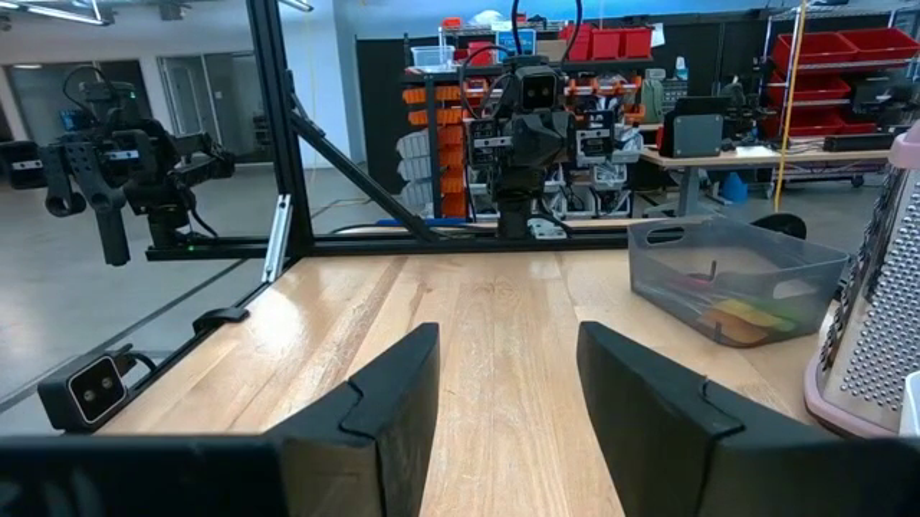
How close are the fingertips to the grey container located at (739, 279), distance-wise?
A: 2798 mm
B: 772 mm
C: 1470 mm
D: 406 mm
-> D
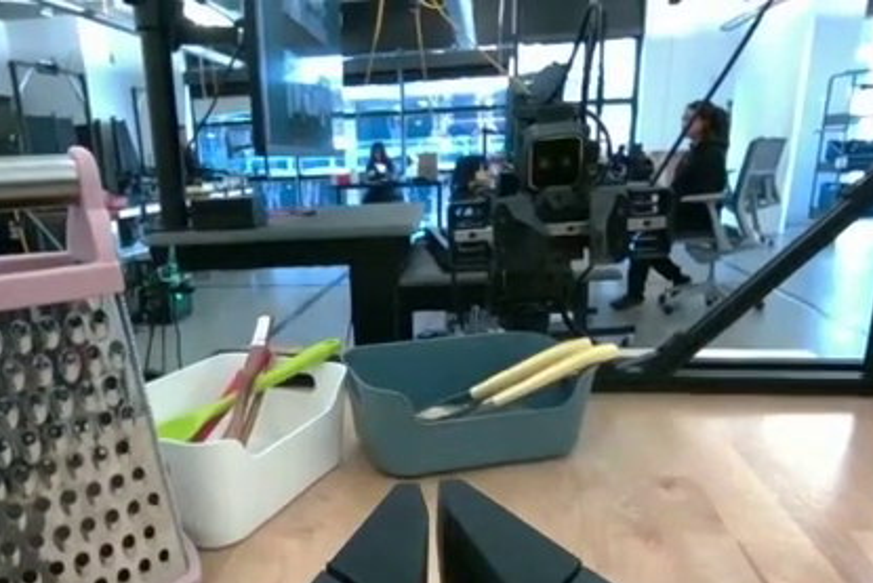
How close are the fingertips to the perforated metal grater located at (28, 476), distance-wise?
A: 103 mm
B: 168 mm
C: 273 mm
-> C
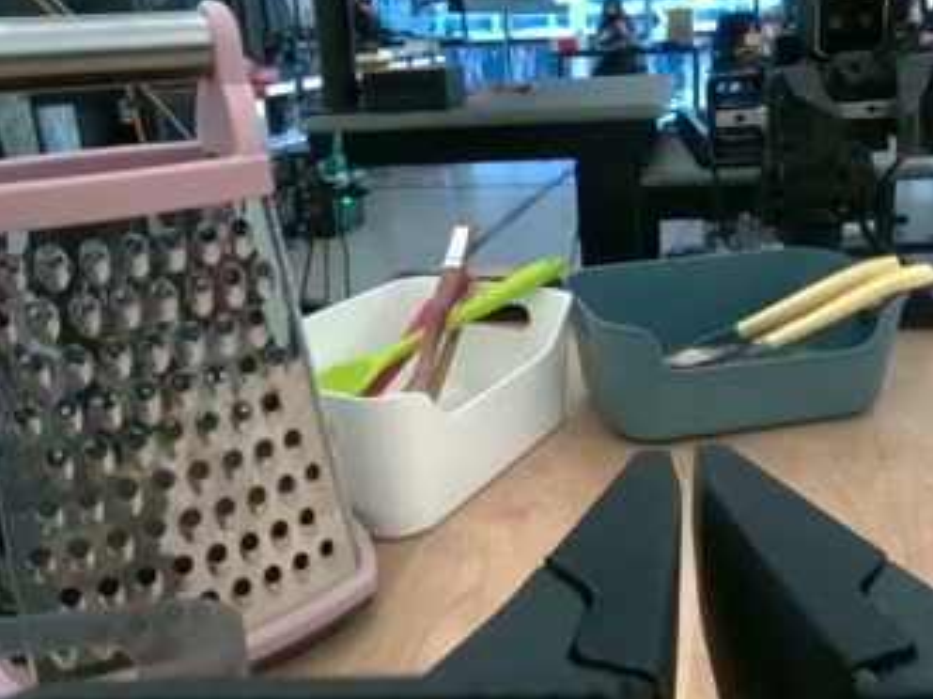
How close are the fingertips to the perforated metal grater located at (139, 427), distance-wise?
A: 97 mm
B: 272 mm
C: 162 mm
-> B
